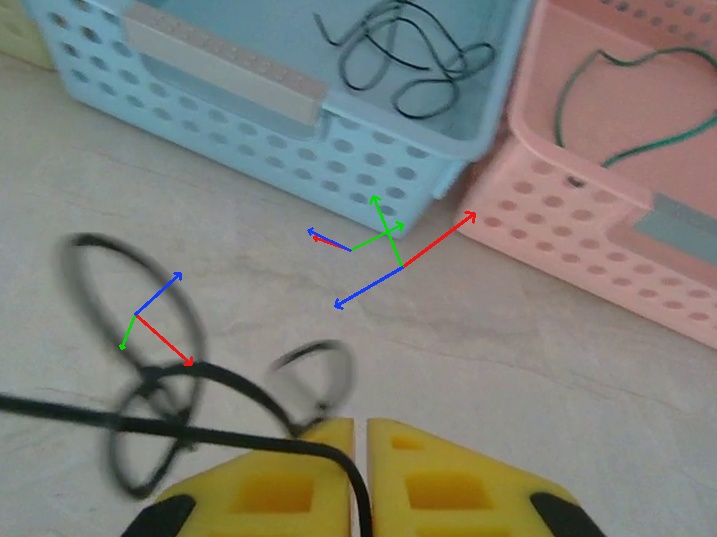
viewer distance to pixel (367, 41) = 322 mm.
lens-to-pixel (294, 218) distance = 247 mm.
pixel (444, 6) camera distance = 359 mm.
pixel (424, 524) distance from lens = 59 mm.
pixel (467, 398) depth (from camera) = 223 mm.
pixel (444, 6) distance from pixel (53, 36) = 267 mm.
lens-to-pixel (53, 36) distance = 208 mm.
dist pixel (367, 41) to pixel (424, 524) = 321 mm.
